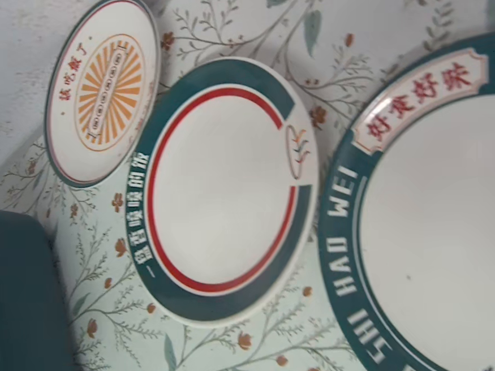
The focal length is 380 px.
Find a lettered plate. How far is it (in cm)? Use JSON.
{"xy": [223, 176], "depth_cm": 28.3}
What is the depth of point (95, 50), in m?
0.399
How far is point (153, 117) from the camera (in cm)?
31.4
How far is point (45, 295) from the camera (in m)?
0.349
